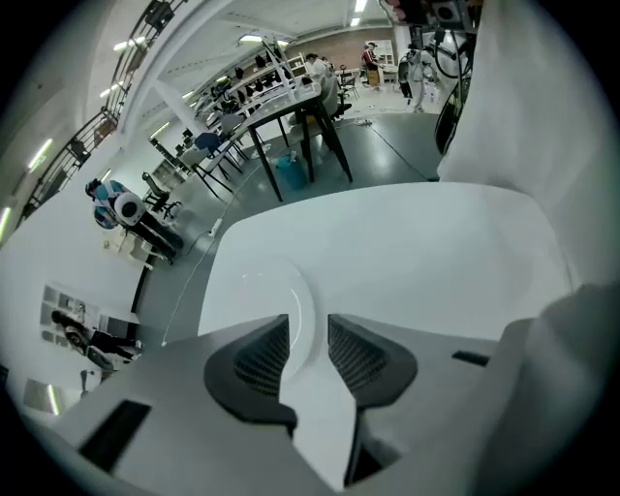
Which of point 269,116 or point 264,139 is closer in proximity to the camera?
point 269,116

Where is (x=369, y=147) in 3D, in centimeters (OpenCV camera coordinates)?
(70.0, -114.6, 144.7)

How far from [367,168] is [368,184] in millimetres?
251

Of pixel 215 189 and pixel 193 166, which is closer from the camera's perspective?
pixel 193 166

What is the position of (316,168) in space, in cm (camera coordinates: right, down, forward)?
(8.1, -89.8, 156.5)

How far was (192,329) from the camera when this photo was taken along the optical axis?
112.3 cm

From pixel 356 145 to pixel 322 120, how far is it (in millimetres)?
798

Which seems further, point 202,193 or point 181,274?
point 202,193

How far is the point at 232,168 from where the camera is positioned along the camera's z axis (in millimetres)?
2511

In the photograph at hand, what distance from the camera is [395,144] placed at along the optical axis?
134.8 cm

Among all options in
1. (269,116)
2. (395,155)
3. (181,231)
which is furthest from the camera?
(181,231)

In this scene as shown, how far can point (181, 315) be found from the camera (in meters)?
1.25

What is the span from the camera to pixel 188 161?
5.050 ft

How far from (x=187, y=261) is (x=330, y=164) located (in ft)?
7.23

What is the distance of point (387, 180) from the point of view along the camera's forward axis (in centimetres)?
115.9

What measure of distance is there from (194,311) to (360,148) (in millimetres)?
2573

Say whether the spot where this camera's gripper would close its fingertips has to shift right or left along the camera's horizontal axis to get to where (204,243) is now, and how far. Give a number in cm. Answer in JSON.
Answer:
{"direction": "left", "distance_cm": 135.0}

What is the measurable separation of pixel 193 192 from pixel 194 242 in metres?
1.95

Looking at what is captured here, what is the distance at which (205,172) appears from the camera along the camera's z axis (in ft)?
5.59

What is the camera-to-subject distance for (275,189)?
1407 millimetres

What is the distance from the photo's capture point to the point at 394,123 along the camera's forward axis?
1565mm

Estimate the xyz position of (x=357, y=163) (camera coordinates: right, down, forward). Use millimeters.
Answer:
(511, -872, 1379)

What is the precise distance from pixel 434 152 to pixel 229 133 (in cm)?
319.9

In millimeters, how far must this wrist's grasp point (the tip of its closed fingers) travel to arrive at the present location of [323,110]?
1248

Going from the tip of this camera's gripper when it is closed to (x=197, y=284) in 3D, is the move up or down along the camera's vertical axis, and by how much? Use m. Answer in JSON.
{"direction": "down", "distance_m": 0.372}

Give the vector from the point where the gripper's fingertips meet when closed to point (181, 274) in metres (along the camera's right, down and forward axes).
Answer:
(-1.690, 0.322, 1.455)

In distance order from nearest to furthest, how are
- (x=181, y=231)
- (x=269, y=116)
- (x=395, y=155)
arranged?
(x=269, y=116) → (x=395, y=155) → (x=181, y=231)
